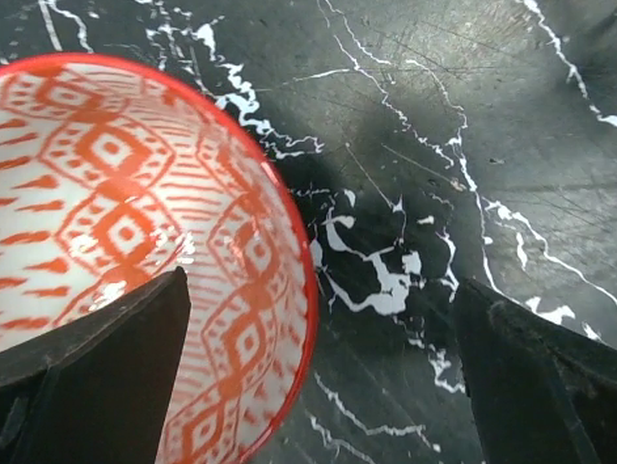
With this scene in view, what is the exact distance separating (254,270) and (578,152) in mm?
109

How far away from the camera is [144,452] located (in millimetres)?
124

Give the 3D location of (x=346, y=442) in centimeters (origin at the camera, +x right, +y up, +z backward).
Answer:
(1.4, -7.8, -19.1)

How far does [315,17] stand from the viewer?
0.533ft

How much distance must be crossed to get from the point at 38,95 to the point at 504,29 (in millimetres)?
133

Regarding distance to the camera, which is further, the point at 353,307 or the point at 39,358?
the point at 353,307

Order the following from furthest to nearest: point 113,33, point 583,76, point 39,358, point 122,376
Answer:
point 113,33, point 583,76, point 122,376, point 39,358

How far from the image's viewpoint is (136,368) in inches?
4.61

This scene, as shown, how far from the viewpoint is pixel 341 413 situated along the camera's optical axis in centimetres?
18.9

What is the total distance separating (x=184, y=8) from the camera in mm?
169

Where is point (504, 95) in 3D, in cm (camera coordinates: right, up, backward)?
(6.1, 4.3, -15.7)

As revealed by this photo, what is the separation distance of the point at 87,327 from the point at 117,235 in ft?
0.252

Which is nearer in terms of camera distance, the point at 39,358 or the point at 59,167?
the point at 39,358

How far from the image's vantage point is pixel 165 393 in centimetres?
13.9

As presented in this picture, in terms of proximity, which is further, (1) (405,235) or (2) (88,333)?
(1) (405,235)

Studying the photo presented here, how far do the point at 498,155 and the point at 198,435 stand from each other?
124 millimetres

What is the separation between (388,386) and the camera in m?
0.183

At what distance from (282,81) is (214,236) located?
0.183 feet

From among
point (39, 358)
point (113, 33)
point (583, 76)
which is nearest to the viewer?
point (39, 358)

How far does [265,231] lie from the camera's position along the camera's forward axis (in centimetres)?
15.7

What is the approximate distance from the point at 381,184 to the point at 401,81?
3.3cm

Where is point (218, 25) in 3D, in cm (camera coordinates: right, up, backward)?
(-3.0, 6.8, -16.8)

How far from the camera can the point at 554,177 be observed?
160 mm
